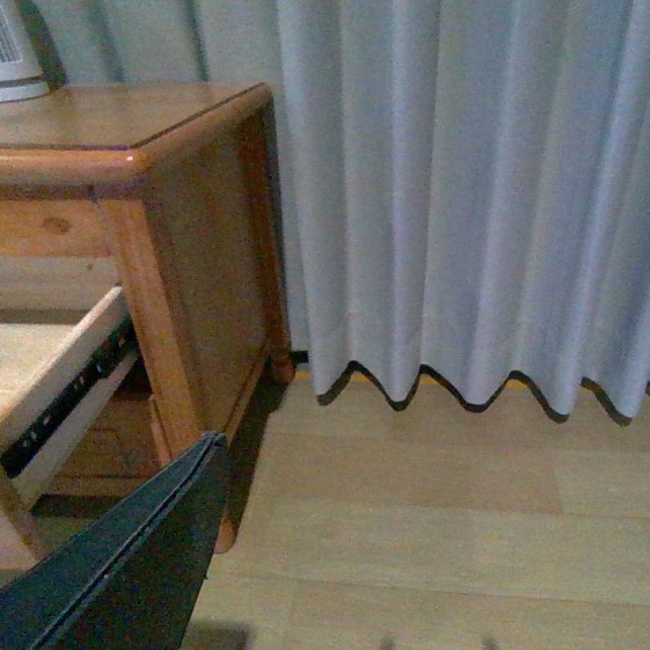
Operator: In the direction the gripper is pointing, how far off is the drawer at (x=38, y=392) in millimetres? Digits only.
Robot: 244
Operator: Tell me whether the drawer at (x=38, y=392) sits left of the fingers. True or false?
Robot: True.
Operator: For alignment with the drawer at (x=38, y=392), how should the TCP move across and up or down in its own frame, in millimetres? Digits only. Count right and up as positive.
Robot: [-278, -168]
